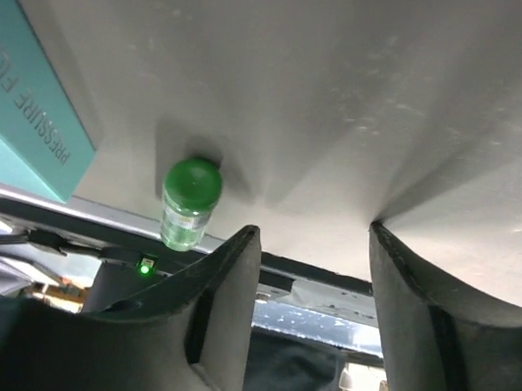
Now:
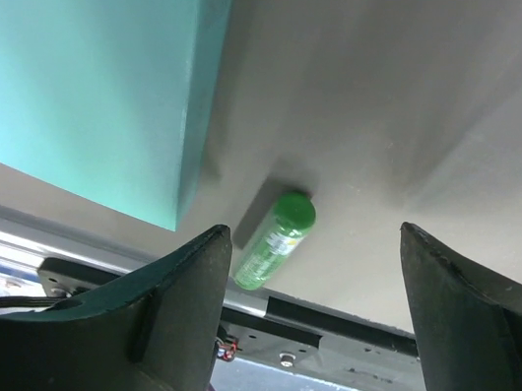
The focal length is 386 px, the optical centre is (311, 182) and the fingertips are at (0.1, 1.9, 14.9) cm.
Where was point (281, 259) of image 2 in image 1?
[192, 232]
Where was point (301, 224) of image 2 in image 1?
[202, 200]
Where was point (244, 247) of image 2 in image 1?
[160, 203]
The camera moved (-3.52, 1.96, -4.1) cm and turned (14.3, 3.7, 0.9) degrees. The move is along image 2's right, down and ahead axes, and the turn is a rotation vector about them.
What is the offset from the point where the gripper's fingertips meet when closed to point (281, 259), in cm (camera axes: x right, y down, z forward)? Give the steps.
Match in image 1: (192, 232)
Lens distortion: small
Without the rotation = (192, 232) rotated by (-14.3, -3.7, -0.9) degrees = (156, 340)
Shift in x = 156 - 281 = -125 px
Pixels from centre = 156 - 311 = -155 px
Depth = (focal length * move right - pixels from centre * move ahead) / shift = (386 * (-3.52) - (-155) * (-4.1)) / (-125) = (-1358.72 - 635.5) / (-125) = -1994.22 / (-125) = 16.0 cm
Right of the camera = (x - centre x) * depth / focal length = (281 - 311) * 16.0 / 386 = -1.2 cm
Down from the camera = (y - centre y) * depth / focal length = (259 - 182) * 16.0 / 386 = 3.2 cm
Offset = (right, down, depth) - fingertips = (-1.2, 3.2, 16.0) - (0.1, 1.9, 14.9) = (-1.3, 1.3, 1.1) cm
Would the fingertips close on that exact spot? maybe
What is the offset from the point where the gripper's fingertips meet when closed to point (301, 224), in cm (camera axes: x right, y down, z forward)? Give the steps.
Match in image 1: (202, 200)
Lens distortion: small
Without the rotation = (202, 200) rotated by (-14.3, -3.7, -0.9) degrees = (170, 303)
Shift in x = 170 - 301 = -131 px
Pixels from centre = 170 - 311 = -141 px
Depth = (focal length * move right - pixels from centre * move ahead) / shift = (386 * (-3.52) - (-141) * (-4.1)) / (-131) = (-1358.72 - 578.1) / (-131) = -1936.82 / (-131) = 14.8 cm
Right of the camera = (x - centre x) * depth / focal length = (301 - 311) * 14.8 / 386 = -0.4 cm
Down from the camera = (y - centre y) * depth / focal length = (224 - 182) * 14.8 / 386 = 1.6 cm
Offset = (right, down, depth) - fingertips = (-0.4, 1.6, 14.8) - (0.1, 1.9, 14.9) = (-0.5, -0.3, -0.1) cm
Would the fingertips close on that exact spot? yes
